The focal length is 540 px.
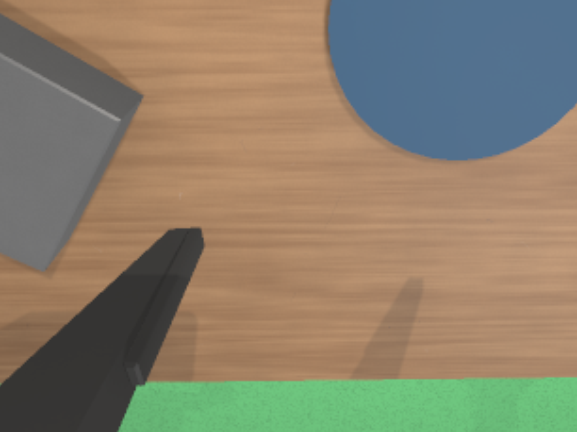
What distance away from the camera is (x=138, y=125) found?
202mm

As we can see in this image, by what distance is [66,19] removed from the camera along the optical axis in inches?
7.22

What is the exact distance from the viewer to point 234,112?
0.194 metres

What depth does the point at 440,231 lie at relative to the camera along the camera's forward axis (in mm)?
213

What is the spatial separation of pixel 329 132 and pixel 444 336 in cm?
11.5

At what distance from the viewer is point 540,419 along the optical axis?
1608mm

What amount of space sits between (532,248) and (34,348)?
9.05 inches

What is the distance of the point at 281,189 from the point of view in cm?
21.0

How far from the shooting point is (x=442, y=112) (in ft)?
0.593

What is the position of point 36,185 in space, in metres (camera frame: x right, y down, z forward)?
(-0.083, -0.011, 0.194)

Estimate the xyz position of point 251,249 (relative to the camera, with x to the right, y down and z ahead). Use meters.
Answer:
(-0.014, 0.014, 0.228)

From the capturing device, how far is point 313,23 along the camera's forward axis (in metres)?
0.173

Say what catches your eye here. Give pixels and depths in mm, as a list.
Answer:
- coaster (472, 14): 161 mm
